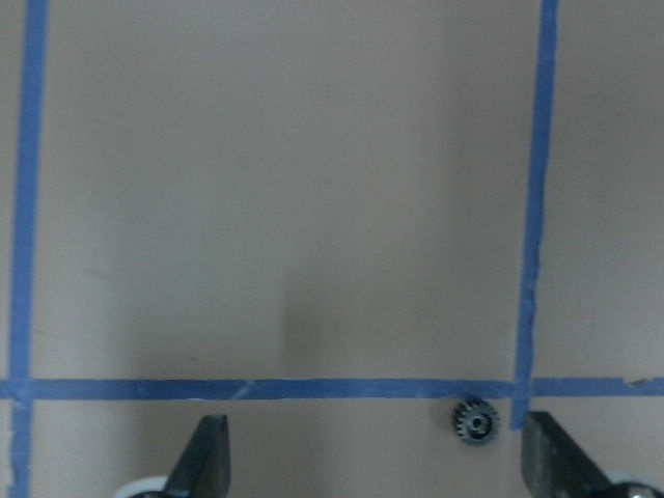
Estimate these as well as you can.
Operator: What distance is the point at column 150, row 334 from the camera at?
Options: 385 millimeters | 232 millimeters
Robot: 232 millimeters
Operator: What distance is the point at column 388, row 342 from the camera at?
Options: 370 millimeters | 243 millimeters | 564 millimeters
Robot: 243 millimeters
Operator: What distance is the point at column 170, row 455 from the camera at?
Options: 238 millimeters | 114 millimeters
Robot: 238 millimeters
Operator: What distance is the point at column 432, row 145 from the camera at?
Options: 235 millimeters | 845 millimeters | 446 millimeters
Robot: 235 millimeters
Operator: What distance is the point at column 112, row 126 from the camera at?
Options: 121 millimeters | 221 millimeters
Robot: 221 millimeters
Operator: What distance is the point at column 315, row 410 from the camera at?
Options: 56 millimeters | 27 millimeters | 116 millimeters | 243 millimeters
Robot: 243 millimeters
